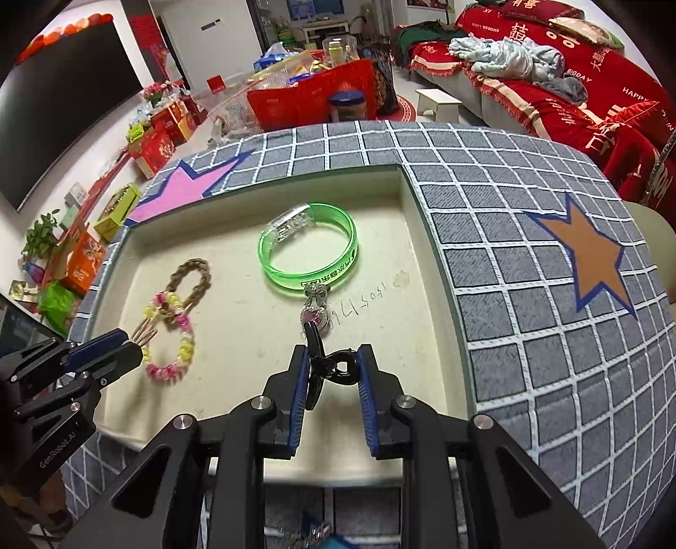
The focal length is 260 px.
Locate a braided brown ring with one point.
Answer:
[192,278]

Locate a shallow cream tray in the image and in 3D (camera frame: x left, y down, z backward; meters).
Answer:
(405, 203), at (-0.059, -0.068, -0.193)

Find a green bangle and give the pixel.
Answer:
[311, 253]

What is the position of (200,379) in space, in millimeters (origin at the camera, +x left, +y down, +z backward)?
(91, 63, -157)

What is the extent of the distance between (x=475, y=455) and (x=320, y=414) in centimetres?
9.7

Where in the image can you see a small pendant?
(316, 314)

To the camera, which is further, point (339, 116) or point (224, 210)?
point (339, 116)

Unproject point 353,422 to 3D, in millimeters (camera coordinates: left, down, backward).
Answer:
(-13, 75, -132)

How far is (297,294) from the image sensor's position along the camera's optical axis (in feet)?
0.58

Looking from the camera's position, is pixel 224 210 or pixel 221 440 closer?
pixel 221 440

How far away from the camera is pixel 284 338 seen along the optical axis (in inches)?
6.45

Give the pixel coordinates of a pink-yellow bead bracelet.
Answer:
[168,338]

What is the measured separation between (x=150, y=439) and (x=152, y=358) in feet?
0.22

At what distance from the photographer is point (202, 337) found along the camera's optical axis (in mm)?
174

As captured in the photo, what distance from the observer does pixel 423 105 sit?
1.26 metres

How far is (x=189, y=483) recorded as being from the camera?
0.05 meters

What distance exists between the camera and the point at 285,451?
65mm

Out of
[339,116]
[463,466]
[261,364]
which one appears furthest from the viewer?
[339,116]

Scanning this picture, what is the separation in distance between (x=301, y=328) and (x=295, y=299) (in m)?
0.02

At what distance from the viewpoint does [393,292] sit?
0.17m

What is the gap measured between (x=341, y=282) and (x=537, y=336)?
0.482 feet

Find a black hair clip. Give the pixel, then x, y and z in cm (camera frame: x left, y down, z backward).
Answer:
(327,365), at (0.2, 3.7, -12.2)

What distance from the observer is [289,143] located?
1.001 ft
